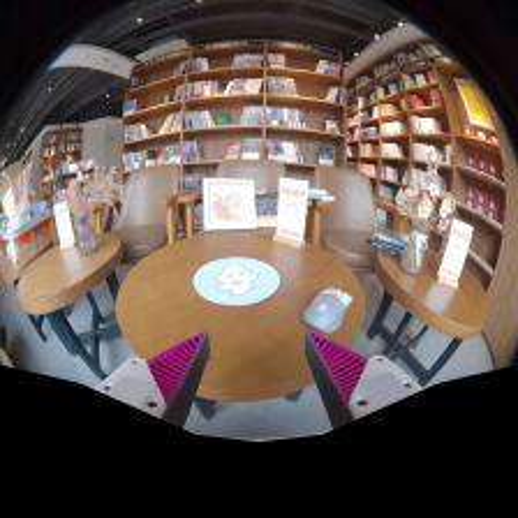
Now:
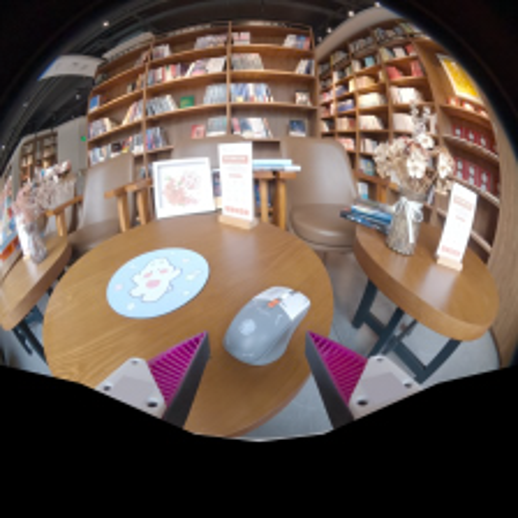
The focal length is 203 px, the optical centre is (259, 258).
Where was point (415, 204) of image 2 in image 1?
[422, 236]
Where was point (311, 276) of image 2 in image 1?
[349, 284]
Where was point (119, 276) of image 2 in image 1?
[201, 275]
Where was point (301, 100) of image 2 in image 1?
[331, 128]
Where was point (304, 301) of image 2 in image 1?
[349, 297]
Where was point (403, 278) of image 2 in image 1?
[411, 291]
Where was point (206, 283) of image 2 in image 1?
[280, 284]
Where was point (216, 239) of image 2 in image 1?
[276, 253]
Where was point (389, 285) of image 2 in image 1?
[401, 295]
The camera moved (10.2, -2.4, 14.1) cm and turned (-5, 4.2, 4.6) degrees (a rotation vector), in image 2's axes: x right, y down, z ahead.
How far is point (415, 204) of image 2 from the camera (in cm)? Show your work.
Match in image 1: (422, 236)
Lens distortion: too large to triangulate
Depth ≈ 33.7 cm
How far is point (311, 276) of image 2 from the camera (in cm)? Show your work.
Match in image 1: (349, 284)
Lens distortion: too large to triangulate
Depth ≈ 33.8 cm
